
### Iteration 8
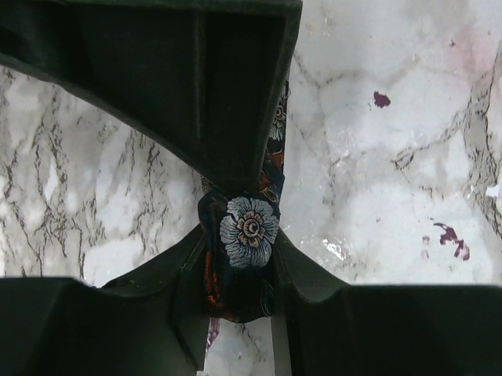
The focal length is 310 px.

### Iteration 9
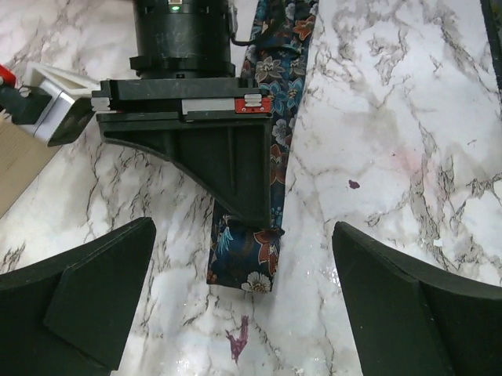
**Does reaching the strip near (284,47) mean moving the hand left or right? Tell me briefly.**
Right, no doubt.


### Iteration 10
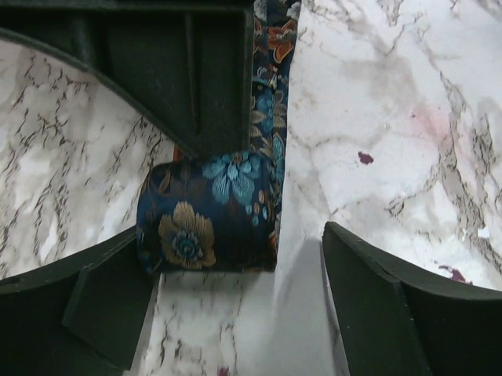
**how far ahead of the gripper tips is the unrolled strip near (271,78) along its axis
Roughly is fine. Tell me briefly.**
Approx. 8cm.

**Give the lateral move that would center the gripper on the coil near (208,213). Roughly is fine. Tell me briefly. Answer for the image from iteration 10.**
For the coil near (208,213): 1cm to the left.

